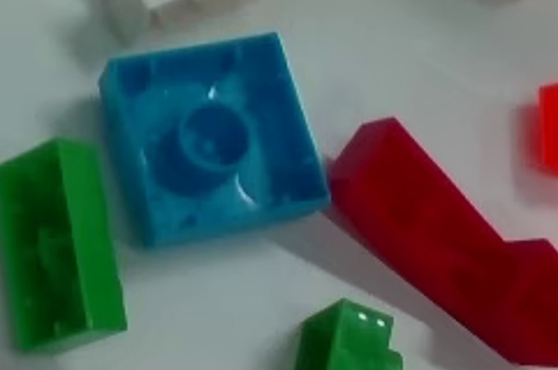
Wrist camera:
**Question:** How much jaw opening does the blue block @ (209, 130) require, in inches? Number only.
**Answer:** 1.3

